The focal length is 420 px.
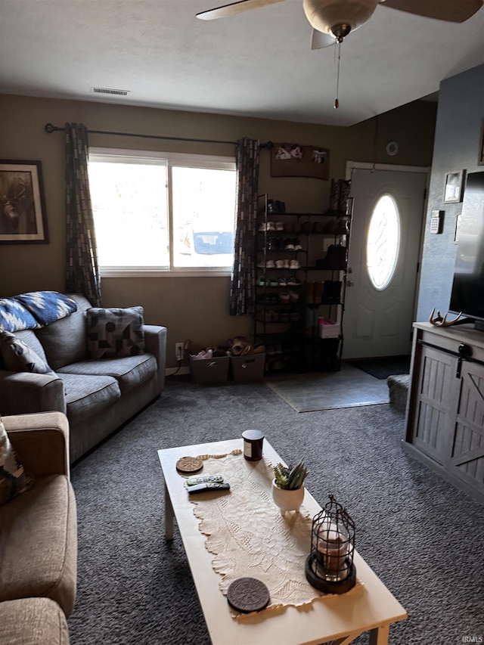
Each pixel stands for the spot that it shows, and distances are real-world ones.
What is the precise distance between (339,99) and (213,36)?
4.76 feet

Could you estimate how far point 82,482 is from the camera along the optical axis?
7.75ft

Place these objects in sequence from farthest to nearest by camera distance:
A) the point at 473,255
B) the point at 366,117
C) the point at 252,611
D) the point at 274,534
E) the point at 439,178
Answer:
1. the point at 366,117
2. the point at 439,178
3. the point at 473,255
4. the point at 274,534
5. the point at 252,611

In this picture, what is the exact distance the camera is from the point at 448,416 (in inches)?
94.0

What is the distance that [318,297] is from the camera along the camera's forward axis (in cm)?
420

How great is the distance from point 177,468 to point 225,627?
726 millimetres

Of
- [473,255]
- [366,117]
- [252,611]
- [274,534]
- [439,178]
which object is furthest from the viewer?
[366,117]

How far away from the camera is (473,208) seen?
249 centimetres

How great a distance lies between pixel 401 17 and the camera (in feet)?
7.11

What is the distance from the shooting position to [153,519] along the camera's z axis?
2.06m

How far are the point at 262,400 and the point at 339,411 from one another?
2.11ft

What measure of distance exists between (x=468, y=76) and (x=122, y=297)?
3177mm

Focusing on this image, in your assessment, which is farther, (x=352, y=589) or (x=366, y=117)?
(x=366, y=117)

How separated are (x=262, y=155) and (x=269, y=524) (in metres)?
3.53

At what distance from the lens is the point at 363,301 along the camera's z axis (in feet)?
15.3

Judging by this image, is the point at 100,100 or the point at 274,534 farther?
the point at 100,100

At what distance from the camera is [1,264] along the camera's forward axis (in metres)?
3.59

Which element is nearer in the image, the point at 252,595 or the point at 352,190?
the point at 252,595

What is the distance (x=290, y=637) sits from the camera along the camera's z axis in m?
1.06

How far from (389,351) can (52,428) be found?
4.03 metres

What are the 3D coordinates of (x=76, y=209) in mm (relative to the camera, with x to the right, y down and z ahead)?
(-1405, -958, 3613)

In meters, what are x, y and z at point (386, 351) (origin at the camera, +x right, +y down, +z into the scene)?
(1.66, 0.33, 4.88)

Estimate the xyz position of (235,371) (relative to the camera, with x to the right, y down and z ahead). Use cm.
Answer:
(-6, 46, 398)
